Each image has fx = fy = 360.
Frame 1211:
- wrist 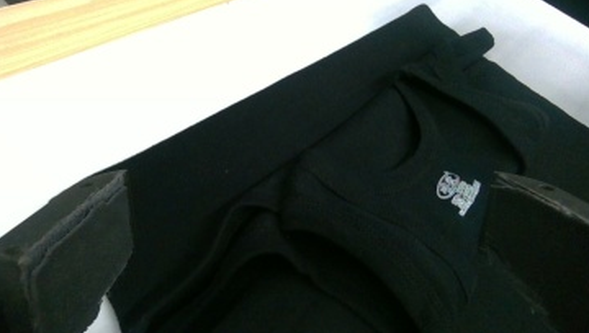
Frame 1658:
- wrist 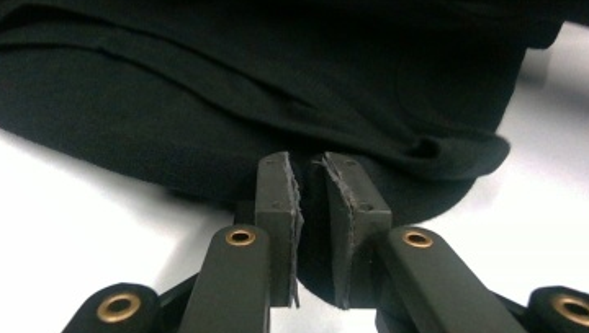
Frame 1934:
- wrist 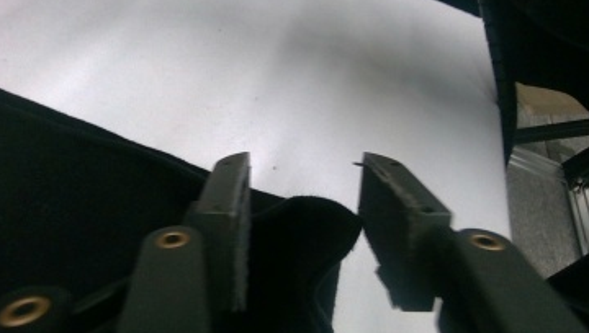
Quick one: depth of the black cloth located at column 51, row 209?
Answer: The depth is 4.9 inches.
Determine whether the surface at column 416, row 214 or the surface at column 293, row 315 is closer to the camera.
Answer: The surface at column 416, row 214 is the nearer one.
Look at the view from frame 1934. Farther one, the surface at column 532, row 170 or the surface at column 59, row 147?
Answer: The surface at column 532, row 170 is further.
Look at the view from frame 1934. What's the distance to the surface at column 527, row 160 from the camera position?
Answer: Maybe 46.5 inches.
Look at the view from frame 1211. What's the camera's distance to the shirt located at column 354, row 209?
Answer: Approximately 8.5 inches.
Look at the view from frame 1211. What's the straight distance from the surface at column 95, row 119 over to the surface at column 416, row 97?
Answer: Best guess: 9.2 inches.
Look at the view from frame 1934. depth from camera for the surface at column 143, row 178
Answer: Approximately 5.5 inches.
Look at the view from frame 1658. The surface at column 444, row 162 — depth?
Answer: Roughly 5.0 inches.
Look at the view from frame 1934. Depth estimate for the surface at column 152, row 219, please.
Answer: The depth is 5.2 inches.
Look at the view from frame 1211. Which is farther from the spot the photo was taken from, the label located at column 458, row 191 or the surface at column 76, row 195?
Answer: It's the label located at column 458, row 191.
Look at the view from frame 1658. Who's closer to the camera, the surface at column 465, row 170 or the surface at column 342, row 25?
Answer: Going with the surface at column 465, row 170.
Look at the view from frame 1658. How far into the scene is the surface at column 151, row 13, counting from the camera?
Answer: It's roughly 7.5 inches from the lens.
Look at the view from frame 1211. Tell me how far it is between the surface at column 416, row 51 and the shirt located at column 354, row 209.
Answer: Approximately 7.4 inches.
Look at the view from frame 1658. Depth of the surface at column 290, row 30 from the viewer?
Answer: I'd estimate 7.9 inches.
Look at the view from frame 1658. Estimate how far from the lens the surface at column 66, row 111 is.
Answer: Close to 5.2 inches.
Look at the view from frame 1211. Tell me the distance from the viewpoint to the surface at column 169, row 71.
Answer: Somewhere near 9.5 inches.
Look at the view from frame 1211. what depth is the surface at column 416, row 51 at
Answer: It's about 12.8 inches away.
